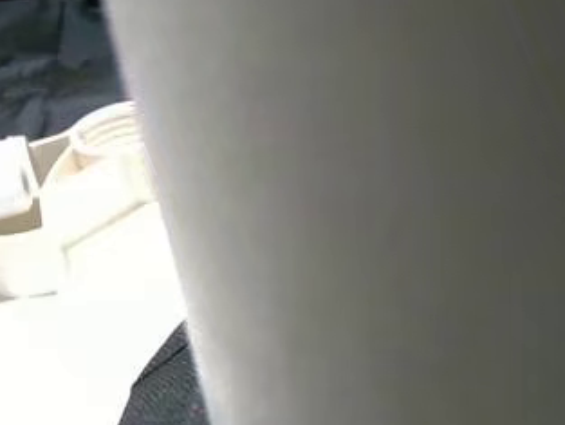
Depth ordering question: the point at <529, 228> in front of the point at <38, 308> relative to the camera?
Yes
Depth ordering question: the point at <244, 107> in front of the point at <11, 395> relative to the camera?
Yes
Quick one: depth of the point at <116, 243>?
Looks like 317 mm.
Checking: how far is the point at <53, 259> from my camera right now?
308 mm from the camera.
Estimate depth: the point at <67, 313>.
Approximately 293 mm.
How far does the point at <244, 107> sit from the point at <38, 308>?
Somewhere around 267 mm.
